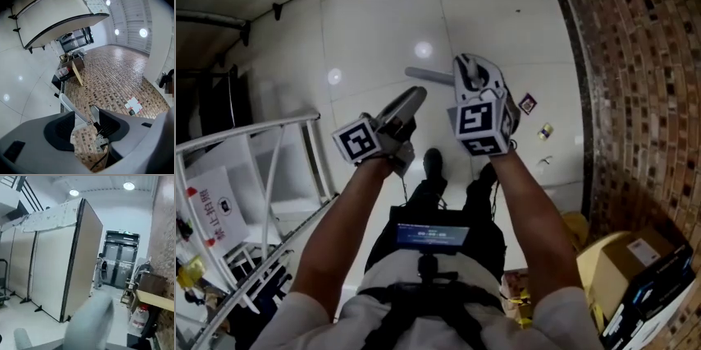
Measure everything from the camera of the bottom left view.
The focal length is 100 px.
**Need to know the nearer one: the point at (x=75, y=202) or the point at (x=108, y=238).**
the point at (x=75, y=202)

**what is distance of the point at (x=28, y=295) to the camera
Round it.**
170 centimetres

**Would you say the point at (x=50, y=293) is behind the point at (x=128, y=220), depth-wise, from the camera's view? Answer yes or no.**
no

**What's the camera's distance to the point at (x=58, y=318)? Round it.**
130 centimetres

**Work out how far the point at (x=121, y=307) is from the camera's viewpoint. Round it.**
247 centimetres

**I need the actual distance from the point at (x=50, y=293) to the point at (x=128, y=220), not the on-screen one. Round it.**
580 centimetres

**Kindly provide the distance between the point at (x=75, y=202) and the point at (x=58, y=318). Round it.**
168 centimetres

